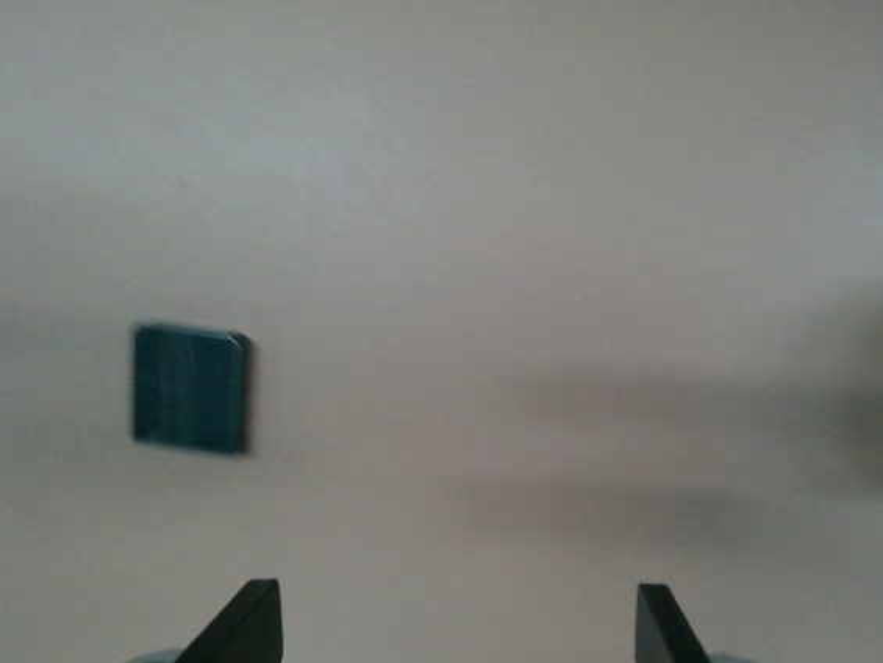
The physical width of the phone at pixel <189, 388> comes out to 76 mm.
